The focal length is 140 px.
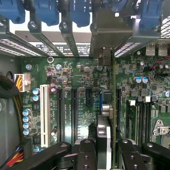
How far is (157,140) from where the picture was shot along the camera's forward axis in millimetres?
204

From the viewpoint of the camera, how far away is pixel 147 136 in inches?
7.97

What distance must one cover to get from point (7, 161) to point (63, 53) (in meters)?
0.142

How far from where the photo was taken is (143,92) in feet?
0.651

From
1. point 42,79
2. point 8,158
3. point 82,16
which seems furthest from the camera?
point 42,79

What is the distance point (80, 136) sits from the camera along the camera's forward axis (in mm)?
206

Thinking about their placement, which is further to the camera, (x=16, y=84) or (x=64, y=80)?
(x=64, y=80)

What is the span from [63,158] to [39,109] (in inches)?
4.76

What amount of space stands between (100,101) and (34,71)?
10.3 centimetres

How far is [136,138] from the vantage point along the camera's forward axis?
0.199 m

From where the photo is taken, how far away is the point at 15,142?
198 millimetres

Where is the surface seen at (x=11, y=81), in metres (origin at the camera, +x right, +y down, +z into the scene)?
(-0.089, -0.004, 0.176)

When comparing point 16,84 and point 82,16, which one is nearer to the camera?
point 82,16

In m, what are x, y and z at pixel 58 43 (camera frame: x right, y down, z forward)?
(-0.024, -0.037, 0.127)

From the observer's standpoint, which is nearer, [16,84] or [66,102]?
[16,84]

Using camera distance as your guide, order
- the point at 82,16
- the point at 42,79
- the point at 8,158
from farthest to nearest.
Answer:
the point at 42,79 > the point at 8,158 > the point at 82,16

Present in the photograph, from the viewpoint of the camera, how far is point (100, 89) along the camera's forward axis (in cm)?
20.2

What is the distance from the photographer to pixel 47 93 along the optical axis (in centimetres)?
19.2

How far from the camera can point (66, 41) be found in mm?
114

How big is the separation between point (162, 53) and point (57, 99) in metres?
0.158

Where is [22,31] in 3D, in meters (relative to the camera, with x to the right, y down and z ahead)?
(-0.043, -0.037, 0.099)

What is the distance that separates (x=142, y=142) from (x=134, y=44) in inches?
6.20

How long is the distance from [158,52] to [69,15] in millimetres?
147
